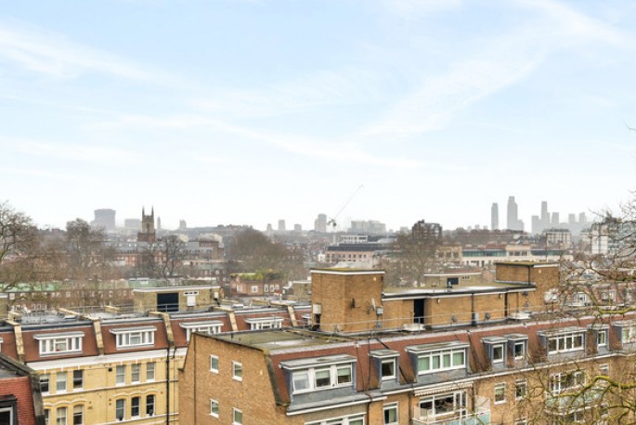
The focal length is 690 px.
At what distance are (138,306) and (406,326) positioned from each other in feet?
85.2

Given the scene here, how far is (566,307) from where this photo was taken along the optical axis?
18091 millimetres

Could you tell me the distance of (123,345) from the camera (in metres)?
38.7

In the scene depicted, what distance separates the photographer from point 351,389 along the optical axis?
23550 millimetres

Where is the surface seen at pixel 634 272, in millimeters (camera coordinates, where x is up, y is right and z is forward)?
(-1327, 7084, 14711)

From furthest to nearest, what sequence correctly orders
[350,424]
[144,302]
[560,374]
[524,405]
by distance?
1. [144,302]
2. [350,424]
3. [560,374]
4. [524,405]

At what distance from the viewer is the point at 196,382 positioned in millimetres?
27251

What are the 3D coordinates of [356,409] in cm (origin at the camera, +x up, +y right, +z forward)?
(-674, 135, 2338)

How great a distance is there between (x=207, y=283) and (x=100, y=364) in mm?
43937

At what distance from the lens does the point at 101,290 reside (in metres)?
75.5

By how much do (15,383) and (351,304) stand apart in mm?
14157

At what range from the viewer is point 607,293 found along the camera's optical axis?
57.7ft

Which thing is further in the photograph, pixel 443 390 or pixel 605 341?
pixel 605 341

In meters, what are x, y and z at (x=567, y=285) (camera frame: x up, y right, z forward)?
(-1.62, 5.56, 14.82)

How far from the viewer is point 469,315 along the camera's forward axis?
33871 millimetres

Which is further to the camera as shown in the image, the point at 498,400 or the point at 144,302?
the point at 144,302

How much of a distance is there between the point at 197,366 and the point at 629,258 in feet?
57.3

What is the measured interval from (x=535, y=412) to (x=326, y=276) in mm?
16347

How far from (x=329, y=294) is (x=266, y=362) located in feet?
27.3

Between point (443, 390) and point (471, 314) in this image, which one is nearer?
point (443, 390)

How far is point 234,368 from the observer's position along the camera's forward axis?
2485 cm

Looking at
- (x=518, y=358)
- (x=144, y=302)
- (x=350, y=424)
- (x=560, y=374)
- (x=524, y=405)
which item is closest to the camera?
(x=524, y=405)

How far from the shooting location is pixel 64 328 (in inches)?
1488
